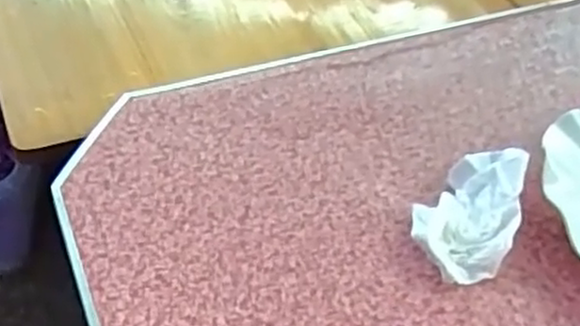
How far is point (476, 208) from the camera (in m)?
0.452
